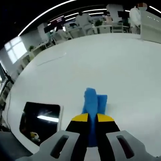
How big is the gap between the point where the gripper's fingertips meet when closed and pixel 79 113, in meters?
0.065

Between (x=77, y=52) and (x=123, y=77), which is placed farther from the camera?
(x=77, y=52)

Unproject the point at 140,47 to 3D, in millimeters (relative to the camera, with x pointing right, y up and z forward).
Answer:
(432, 253, 337)

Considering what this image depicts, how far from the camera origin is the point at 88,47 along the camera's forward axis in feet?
1.613

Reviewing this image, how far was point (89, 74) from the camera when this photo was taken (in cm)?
27.0

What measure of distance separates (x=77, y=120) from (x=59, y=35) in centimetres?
219.6

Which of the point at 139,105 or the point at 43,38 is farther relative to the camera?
the point at 43,38

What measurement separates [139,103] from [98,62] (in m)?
0.238

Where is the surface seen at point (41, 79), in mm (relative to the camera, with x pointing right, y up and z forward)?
(-227, 6, 362)

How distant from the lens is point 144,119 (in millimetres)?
99

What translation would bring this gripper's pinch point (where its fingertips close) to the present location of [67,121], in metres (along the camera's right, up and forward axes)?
(-0.063, -0.050, 0.041)

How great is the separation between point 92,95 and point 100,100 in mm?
16

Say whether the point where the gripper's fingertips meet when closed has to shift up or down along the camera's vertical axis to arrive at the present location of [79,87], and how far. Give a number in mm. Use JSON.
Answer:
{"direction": "up", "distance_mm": 35}

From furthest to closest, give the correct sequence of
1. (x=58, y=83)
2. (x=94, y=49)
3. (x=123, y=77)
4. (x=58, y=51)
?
(x=58, y=51), (x=94, y=49), (x=58, y=83), (x=123, y=77)

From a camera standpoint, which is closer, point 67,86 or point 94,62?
point 67,86

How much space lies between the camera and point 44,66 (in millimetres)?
488

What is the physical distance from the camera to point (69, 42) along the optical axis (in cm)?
82.1

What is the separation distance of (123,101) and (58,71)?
0.320m

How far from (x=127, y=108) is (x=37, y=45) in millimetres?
6336

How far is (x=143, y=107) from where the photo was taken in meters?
0.120

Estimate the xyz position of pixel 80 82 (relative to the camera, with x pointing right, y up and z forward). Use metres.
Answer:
(0.001, -0.007, 0.253)

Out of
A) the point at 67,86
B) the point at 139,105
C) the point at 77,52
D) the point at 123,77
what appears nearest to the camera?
the point at 139,105

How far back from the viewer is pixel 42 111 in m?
0.204

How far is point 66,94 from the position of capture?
23.2 centimetres

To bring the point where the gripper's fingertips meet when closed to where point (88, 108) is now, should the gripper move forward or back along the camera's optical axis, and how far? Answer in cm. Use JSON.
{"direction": "back", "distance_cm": 2.1}

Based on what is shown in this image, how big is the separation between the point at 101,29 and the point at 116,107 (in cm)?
287.2

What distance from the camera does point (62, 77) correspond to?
0.310 m
